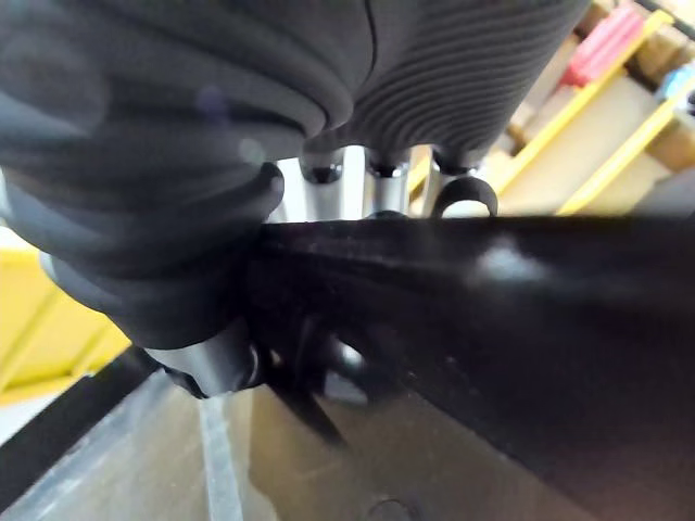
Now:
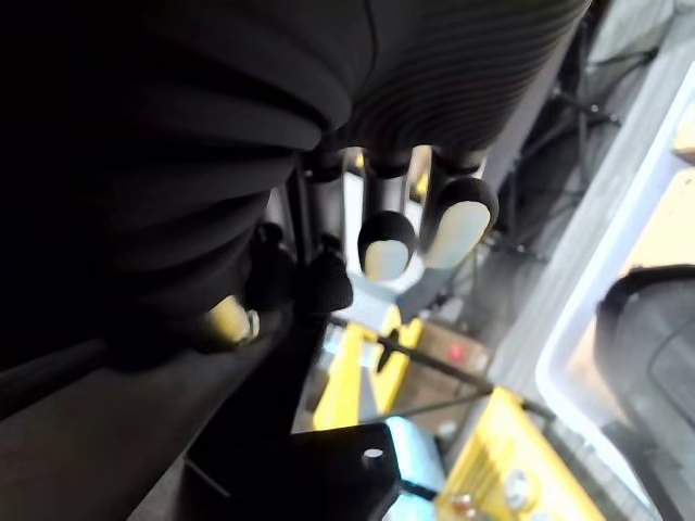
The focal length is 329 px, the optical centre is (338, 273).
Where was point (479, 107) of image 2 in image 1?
on the gripper
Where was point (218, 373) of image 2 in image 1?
moved
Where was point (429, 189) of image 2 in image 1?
on the gripper
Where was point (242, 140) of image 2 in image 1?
on the gripper
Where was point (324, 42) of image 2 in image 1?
on the gripper
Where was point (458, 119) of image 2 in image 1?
on the gripper
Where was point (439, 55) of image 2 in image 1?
on the gripper
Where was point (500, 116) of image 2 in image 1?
on the gripper
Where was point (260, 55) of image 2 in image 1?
on the gripper
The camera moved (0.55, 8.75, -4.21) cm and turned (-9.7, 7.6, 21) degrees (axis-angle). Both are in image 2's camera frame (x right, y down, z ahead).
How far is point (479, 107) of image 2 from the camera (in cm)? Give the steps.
Match in image 1: it moves with the camera, so can't triangulate
Estimated depth ≈ 7.8 cm
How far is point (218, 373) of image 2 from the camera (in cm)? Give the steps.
Match in image 1: it moved, so can't triangulate
Estimated depth ≈ 8.0 cm
